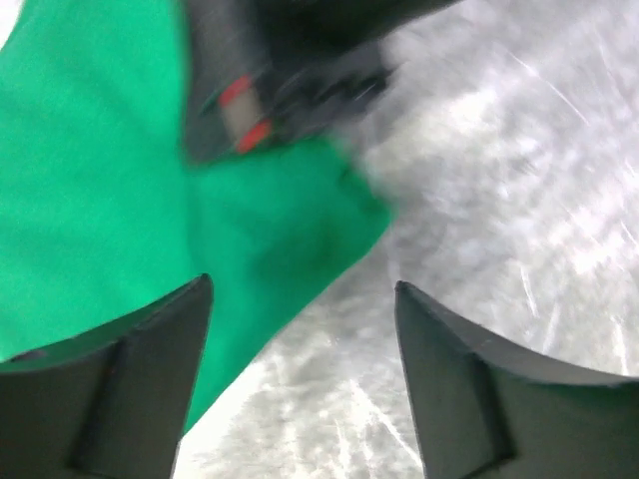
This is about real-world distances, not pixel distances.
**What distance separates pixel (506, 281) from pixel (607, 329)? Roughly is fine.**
About 0.07 m, straight-line.

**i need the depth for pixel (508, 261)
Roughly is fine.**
Somewhere near 0.23 m.

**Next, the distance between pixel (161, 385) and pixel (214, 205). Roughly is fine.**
0.13 m

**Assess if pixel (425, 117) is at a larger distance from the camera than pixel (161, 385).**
yep

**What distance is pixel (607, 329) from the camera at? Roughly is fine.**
Looks like 0.23 m.

